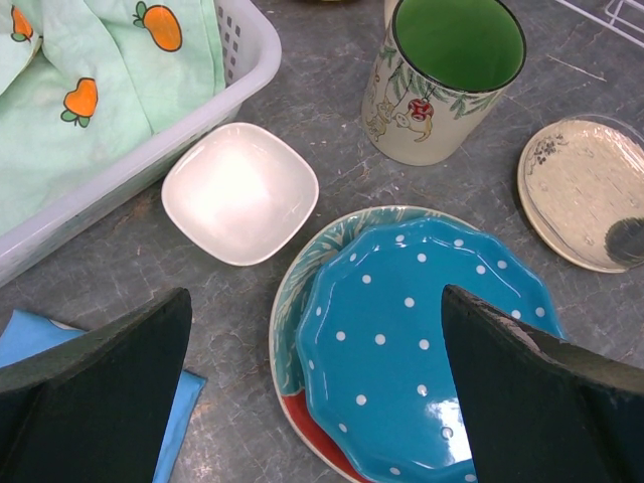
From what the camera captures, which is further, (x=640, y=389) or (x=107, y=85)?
(x=107, y=85)

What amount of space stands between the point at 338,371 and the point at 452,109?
20.7cm

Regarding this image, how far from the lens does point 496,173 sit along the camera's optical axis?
41.0 centimetres

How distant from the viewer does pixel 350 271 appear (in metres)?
0.336

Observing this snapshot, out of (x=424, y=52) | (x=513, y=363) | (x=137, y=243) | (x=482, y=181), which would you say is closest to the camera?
(x=513, y=363)

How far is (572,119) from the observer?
0.412 metres

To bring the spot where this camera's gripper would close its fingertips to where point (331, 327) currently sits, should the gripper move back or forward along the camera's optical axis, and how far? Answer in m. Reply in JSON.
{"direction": "forward", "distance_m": 0.172}

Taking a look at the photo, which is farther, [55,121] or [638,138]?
[638,138]

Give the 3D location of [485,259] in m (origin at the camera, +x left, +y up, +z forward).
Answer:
(-0.130, -0.014, 0.346)

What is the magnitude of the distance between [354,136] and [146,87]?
18.1 cm

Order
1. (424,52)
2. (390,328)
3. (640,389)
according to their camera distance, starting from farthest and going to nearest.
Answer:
(424,52) > (390,328) > (640,389)

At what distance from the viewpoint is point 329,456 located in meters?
0.293

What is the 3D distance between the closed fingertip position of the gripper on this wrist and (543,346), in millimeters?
76

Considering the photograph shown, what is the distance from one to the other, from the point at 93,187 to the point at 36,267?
0.128 meters

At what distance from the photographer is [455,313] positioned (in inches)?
5.22

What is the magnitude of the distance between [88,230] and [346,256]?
20.7 centimetres

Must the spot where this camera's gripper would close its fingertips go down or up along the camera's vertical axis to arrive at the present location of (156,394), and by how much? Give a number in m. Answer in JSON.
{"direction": "down", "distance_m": 0.022}

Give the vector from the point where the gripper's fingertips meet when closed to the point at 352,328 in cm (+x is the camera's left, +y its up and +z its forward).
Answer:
(-2.5, -4.5, 17.4)

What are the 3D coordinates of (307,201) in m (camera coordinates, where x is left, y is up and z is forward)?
(0.011, 0.030, 0.330)

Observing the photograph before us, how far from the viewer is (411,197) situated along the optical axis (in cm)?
39.1

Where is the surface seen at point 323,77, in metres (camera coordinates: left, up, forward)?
(-0.001, 0.157, 0.418)

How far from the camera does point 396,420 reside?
305 mm

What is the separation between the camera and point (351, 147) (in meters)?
0.399

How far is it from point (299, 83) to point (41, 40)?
212 mm

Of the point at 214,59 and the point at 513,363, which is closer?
the point at 513,363

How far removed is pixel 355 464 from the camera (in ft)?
0.926
